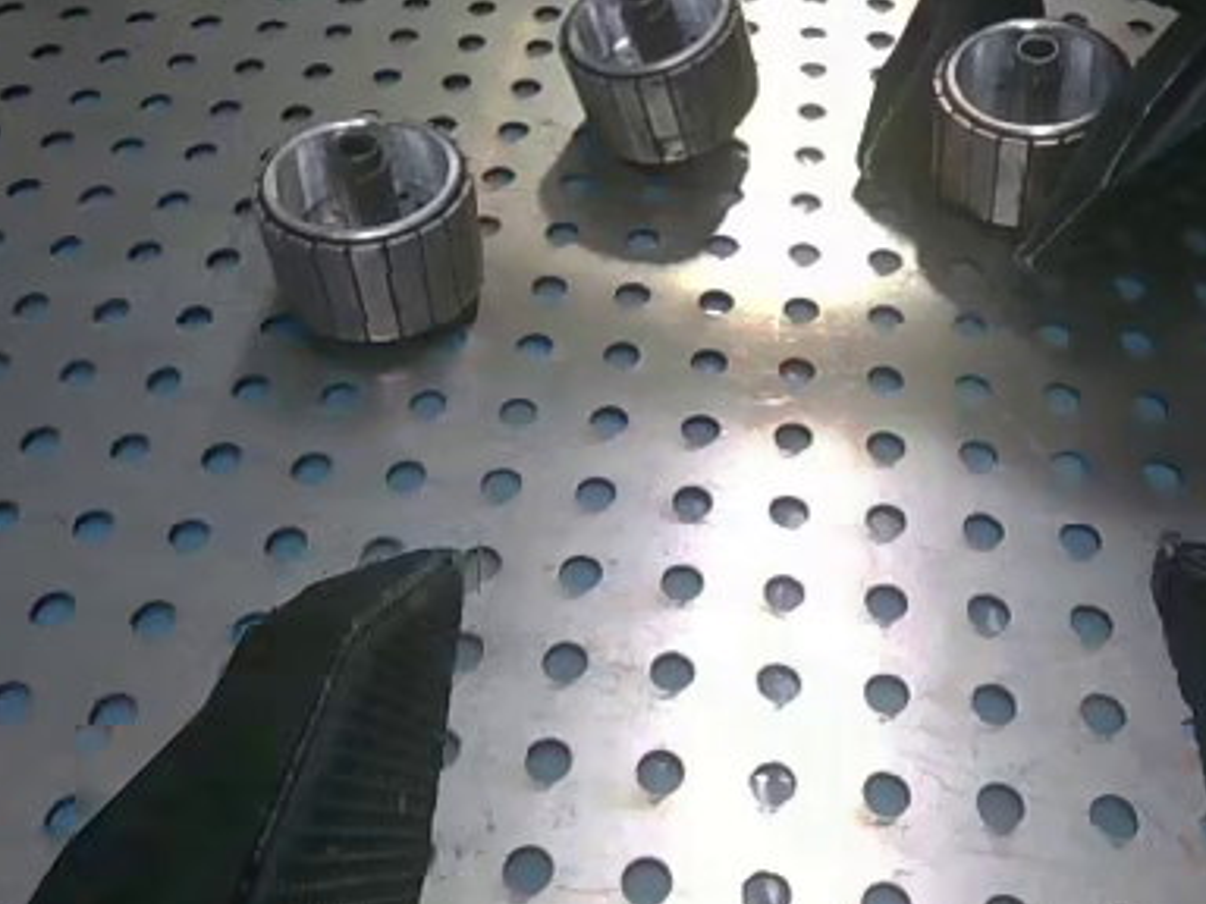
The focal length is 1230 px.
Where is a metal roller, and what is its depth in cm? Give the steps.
Location: (369, 199)
Edge pixels: (356, 122), (385, 340)
Size in pixels = sqrt((385 - 356)**2 + (340 - 122)**2) = 220 px
Actual size ~ 3.6 cm
Distance from the camera = focal length * actual size / size in pixels = 1230 * 3.6 / 220 = 20.1 cm
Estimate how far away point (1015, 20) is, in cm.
22.9
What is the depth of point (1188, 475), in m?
0.195
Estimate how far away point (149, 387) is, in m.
0.205
